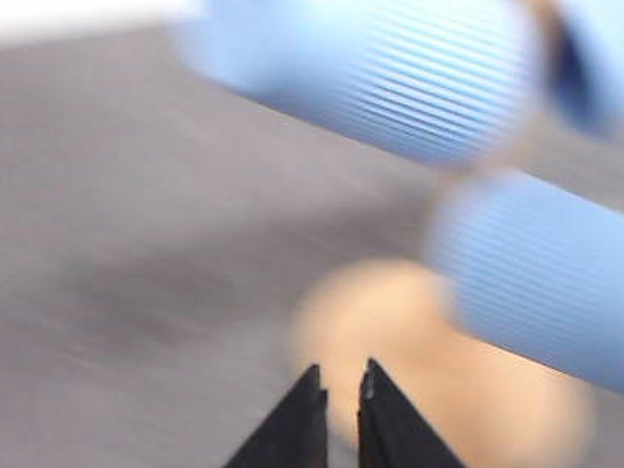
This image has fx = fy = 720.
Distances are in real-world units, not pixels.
Q1. Say how far the spot at pixel (358, 206) is from the spot at pixel (377, 467).
A1. about 45.8 cm

Q2. The spot at pixel (358, 206) closer than the spot at pixel (568, 15)?
A2. no

Q3. Would you say the spot at pixel (621, 237) sits under 60 cm away from the camera?
A3. yes

Q4. How much distance separates the camera from the spot at pixel (377, 467)?
A4. about 9.7 cm

Q5. Nearer to camera: the spot at pixel (524, 305), or the spot at pixel (409, 170)?
A5. the spot at pixel (524, 305)

Q6. What depth would a depth sensor at the camera report for the spot at pixel (607, 328)?
A6. about 25.5 cm

Q7. Any idea how far the spot at pixel (409, 170) is from the spot at pixel (607, 328)?
A7. about 35.1 cm

